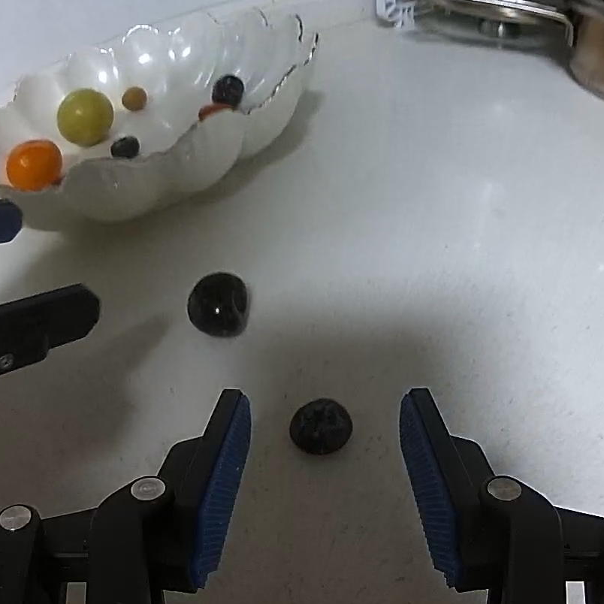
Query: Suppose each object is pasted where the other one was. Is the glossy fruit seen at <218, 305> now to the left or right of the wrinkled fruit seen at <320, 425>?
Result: right
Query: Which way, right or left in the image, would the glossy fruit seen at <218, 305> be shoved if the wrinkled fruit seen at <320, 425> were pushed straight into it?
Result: left
